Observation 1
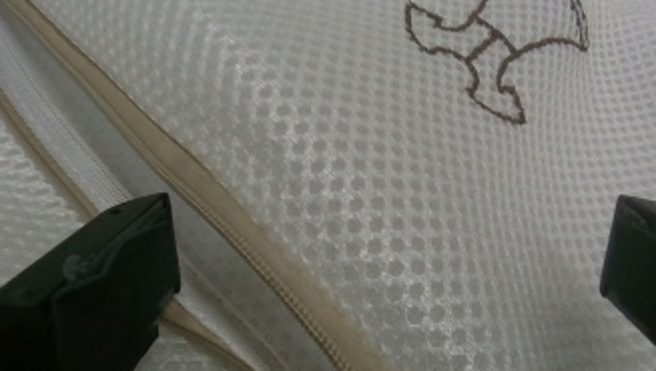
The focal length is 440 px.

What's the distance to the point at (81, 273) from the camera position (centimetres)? 6.3 cm
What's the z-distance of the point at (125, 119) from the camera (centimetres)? 10.7 cm
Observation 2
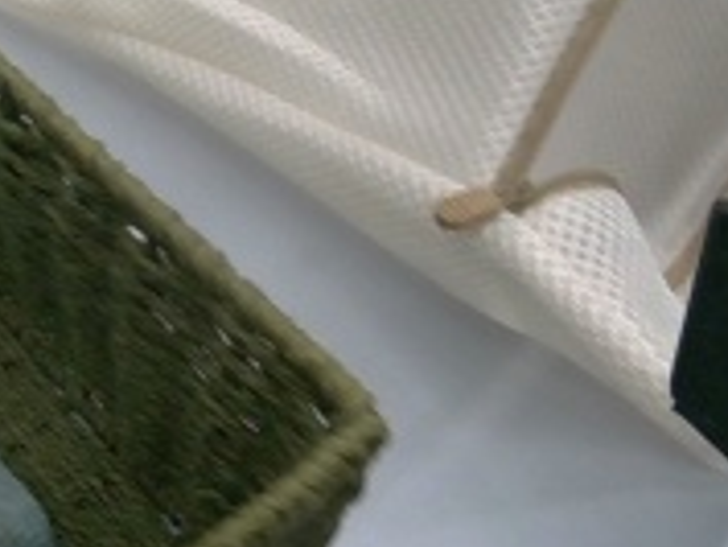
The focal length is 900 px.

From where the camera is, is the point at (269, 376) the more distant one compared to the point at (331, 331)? No
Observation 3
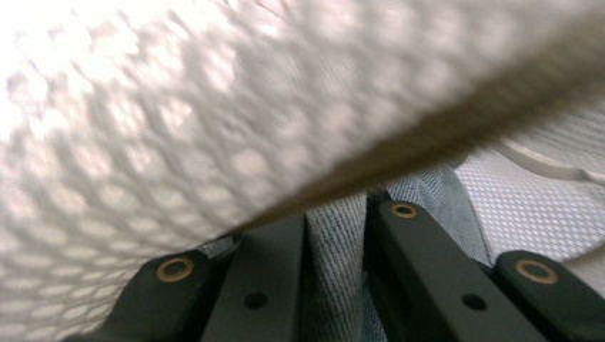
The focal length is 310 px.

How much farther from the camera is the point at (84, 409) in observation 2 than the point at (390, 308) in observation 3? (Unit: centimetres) 18.4 cm
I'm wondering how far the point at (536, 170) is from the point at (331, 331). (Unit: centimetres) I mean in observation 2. 8.9 cm
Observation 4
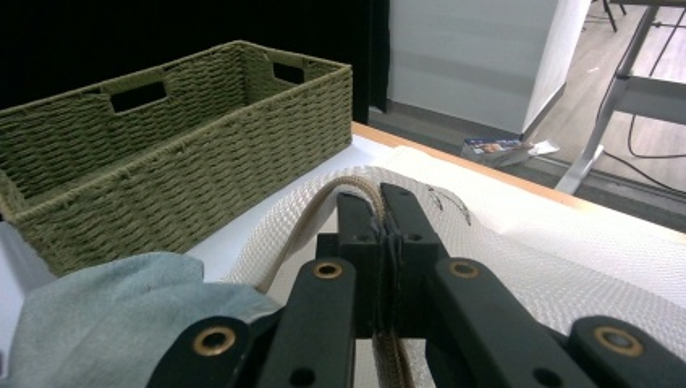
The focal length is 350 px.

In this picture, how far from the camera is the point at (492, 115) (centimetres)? 162.1 cm
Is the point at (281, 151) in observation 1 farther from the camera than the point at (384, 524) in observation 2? No
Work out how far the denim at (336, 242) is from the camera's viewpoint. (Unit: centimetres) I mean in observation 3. 7.2 cm
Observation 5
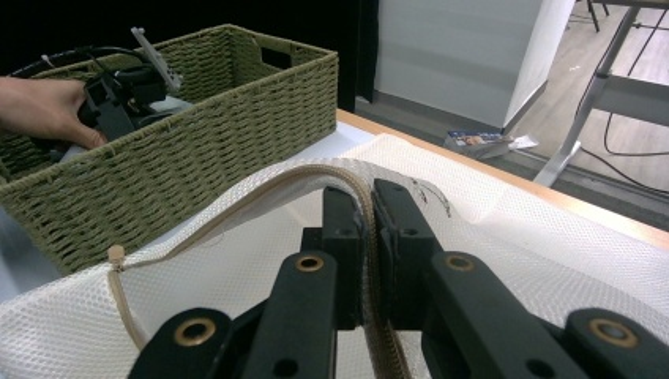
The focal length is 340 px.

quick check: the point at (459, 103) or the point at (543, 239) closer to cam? The point at (543, 239)
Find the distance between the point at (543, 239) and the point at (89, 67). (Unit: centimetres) 59.8 cm
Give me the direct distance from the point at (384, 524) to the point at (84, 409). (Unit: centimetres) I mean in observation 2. 9.3 cm
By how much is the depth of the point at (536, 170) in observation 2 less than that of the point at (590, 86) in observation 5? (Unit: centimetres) 110.3 cm
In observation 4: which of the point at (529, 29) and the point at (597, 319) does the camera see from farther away The point at (529, 29)
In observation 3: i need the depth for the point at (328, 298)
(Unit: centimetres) 7.3 cm
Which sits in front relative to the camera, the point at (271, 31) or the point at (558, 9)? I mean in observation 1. The point at (271, 31)
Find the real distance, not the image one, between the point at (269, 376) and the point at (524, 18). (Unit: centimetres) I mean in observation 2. 13.5 cm
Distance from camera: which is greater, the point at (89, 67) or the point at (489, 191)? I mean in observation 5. The point at (89, 67)
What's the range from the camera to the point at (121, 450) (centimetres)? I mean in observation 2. 24.6 cm
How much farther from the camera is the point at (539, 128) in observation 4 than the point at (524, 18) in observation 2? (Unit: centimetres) 149.0 cm
